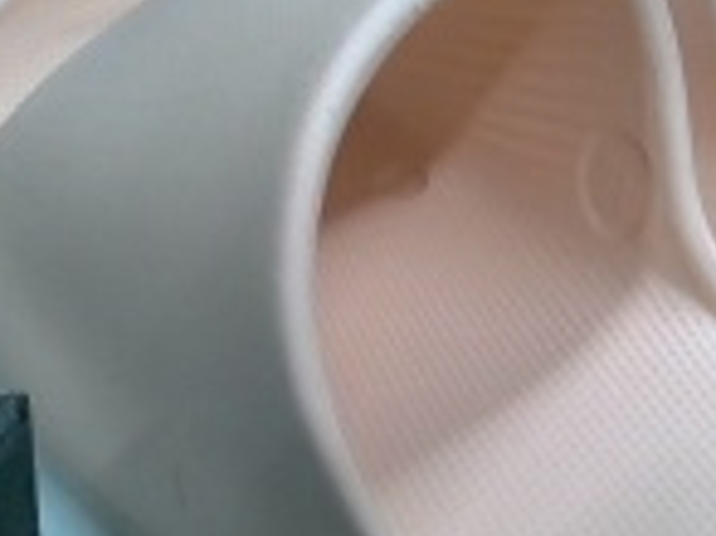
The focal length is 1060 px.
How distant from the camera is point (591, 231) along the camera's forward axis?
6.97 inches

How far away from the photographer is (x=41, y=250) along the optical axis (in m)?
0.16

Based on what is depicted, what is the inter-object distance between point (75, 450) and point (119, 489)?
11mm

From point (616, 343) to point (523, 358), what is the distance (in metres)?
0.01

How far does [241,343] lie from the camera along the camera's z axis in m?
0.13

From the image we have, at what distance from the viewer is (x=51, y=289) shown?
15.6 cm

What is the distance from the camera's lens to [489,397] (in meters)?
0.16

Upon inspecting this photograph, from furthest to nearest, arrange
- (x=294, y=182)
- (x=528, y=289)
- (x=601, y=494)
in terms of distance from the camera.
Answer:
1. (x=528, y=289)
2. (x=601, y=494)
3. (x=294, y=182)

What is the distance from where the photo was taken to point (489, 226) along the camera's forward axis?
0.19 meters

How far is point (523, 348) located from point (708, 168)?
48 mm

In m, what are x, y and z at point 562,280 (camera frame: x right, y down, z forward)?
(0.034, 0.002, 0.177)

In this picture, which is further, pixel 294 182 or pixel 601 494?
pixel 601 494

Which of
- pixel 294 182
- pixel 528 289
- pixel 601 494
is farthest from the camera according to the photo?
pixel 528 289

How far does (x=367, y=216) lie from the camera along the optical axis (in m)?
0.20

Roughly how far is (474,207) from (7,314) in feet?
0.28

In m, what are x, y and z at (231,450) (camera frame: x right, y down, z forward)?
(-0.016, 0.023, 0.132)

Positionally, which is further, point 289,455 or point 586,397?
point 586,397

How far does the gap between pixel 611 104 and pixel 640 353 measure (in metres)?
0.04

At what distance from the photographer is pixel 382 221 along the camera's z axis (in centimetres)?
20.1

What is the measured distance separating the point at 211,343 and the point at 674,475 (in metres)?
0.07

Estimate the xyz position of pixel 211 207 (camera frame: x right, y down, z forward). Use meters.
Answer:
(-0.018, -0.007, 0.130)

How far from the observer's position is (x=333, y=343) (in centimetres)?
17.5
